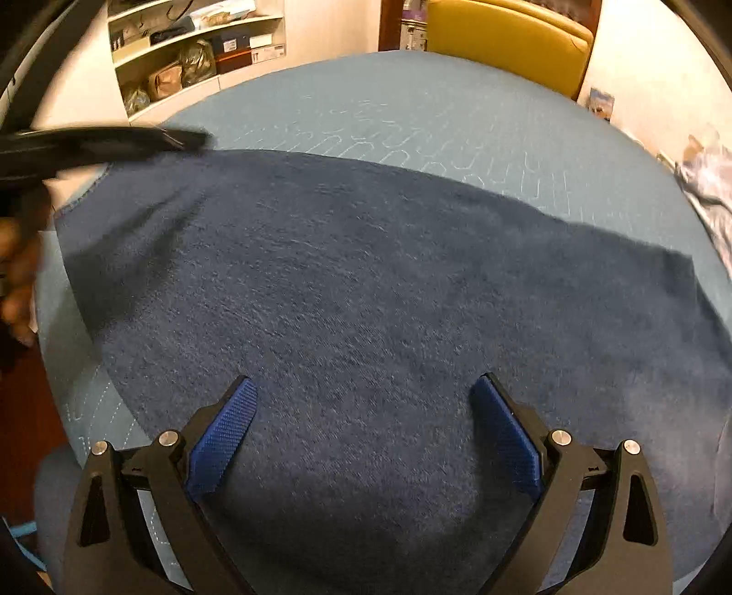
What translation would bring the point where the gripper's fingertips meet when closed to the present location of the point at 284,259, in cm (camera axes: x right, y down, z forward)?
(-4.8, -6.2, 2.2)

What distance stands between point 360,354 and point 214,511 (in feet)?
0.314

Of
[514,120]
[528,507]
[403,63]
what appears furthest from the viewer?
[403,63]

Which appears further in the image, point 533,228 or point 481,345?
point 533,228

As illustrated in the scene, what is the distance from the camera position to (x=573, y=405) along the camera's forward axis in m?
0.109

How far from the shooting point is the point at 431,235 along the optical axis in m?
0.166

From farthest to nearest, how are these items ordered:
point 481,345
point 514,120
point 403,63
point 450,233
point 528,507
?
point 403,63 > point 514,120 > point 450,233 > point 481,345 > point 528,507

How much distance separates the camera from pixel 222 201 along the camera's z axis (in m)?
0.185

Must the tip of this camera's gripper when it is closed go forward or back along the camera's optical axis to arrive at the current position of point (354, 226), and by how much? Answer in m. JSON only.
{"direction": "forward", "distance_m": 0.038}

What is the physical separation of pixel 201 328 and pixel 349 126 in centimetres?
25.6

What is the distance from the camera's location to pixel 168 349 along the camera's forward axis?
120 millimetres

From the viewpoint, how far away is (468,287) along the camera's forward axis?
14.6 centimetres

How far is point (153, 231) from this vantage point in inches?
6.59

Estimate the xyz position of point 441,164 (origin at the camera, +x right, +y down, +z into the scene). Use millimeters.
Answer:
(65, -125, 226)

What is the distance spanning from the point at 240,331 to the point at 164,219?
0.448 ft

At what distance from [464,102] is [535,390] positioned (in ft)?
1.523

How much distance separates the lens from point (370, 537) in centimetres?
7.9

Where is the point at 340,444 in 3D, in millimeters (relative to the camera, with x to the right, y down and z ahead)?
(-11, 53, 99)

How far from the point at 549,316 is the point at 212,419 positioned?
0.550 feet

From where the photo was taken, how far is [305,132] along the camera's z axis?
256mm

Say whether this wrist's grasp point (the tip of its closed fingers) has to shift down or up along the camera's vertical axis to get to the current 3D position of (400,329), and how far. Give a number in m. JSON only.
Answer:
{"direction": "up", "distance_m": 0.025}

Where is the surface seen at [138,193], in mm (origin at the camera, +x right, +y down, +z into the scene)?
(-232, -113, 199)

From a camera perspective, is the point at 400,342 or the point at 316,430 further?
the point at 400,342

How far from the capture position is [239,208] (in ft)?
0.587

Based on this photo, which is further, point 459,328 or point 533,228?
point 533,228

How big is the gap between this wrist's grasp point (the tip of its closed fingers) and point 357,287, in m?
0.047

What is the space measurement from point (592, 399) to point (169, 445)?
0.184 meters
